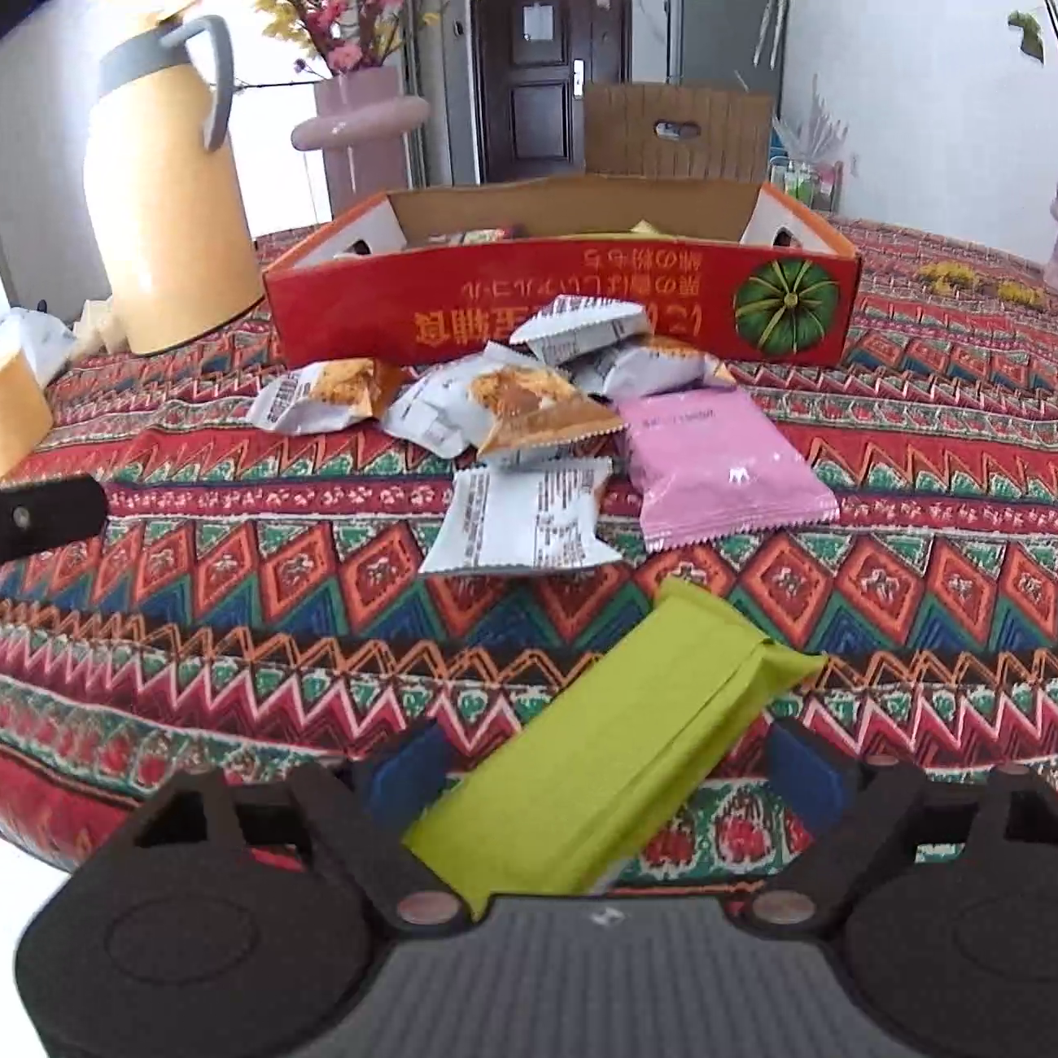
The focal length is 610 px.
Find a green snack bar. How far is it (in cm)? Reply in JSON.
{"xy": [605, 766], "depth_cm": 12.1}
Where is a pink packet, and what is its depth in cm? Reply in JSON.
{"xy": [713, 468], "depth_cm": 21.2}
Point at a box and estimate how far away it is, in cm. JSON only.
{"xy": [754, 281], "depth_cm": 27.5}
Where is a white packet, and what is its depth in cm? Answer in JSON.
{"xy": [568, 328], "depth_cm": 24.3}
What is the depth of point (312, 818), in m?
0.07
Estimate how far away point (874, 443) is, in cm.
26.2
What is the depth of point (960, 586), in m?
0.20
